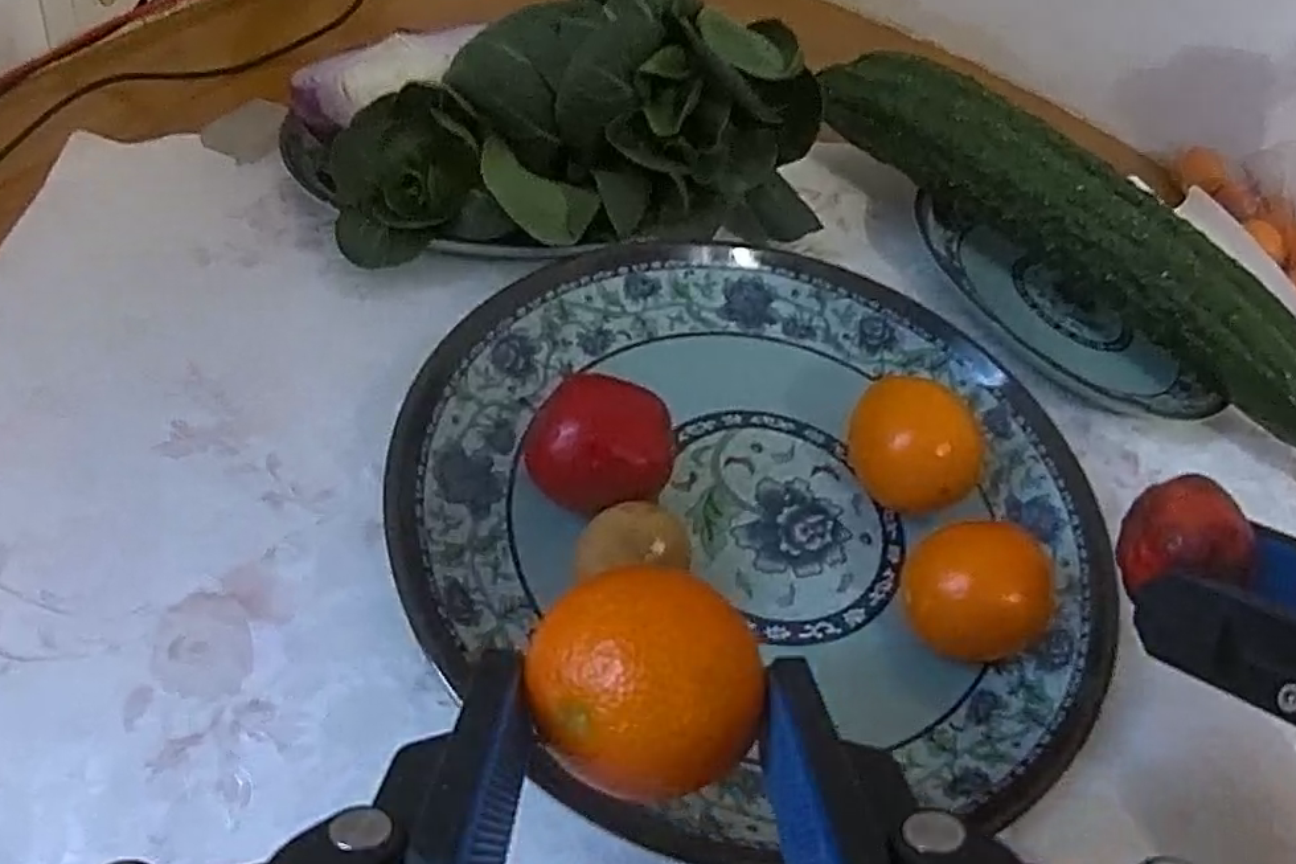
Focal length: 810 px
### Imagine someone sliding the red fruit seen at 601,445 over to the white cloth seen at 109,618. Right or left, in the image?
left

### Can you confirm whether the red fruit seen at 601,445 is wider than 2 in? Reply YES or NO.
NO

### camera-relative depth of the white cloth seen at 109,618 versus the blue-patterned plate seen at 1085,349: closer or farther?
closer

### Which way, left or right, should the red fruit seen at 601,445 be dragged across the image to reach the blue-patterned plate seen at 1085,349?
right

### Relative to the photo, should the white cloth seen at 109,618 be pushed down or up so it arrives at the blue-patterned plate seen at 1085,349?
up

